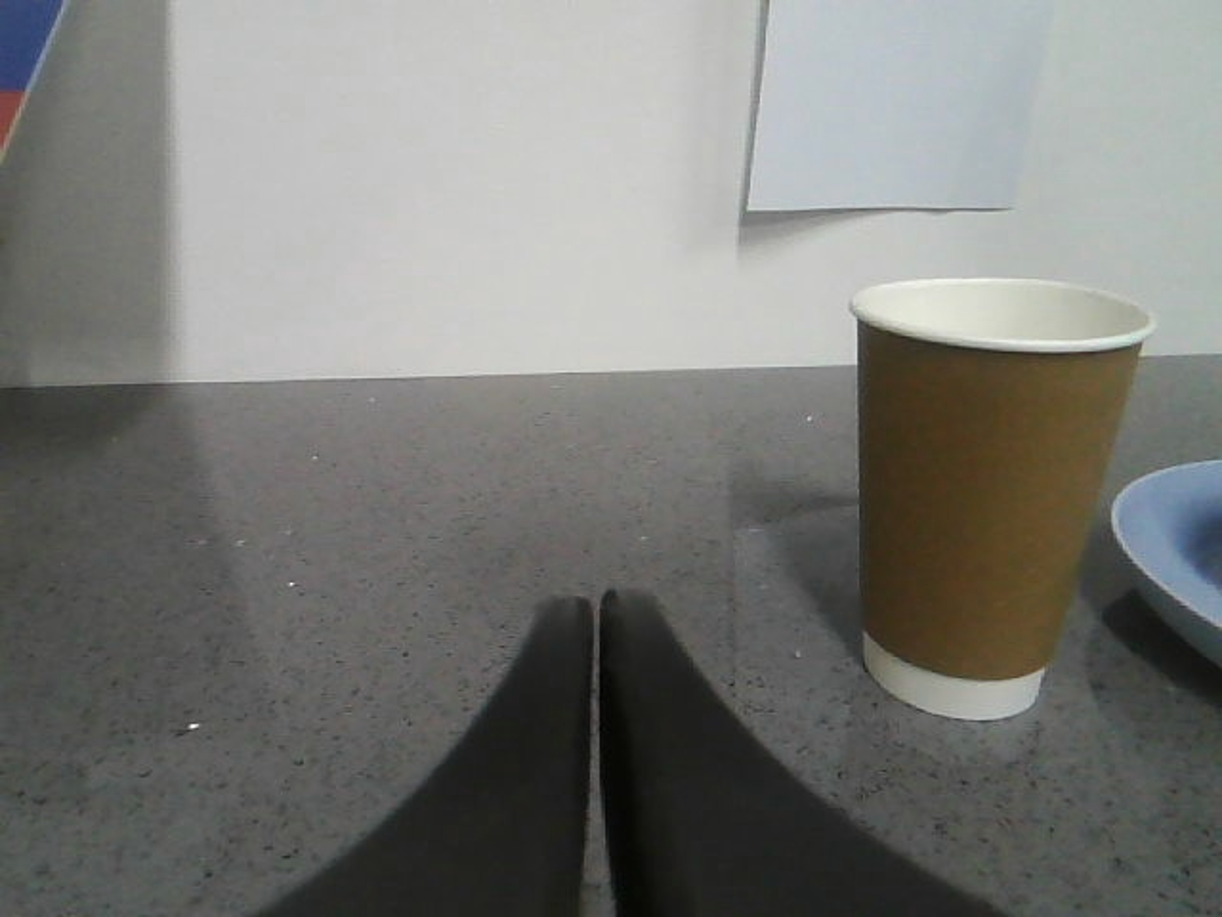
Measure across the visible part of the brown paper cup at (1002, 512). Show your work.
Actual span ≈ 14.8 cm
Opposite edges: (1002, 279), (1002, 717)
Span in pixels = 717 - 279 = 438 px
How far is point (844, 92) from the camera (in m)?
0.63
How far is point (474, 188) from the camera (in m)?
0.64
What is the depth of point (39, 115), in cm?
60.4
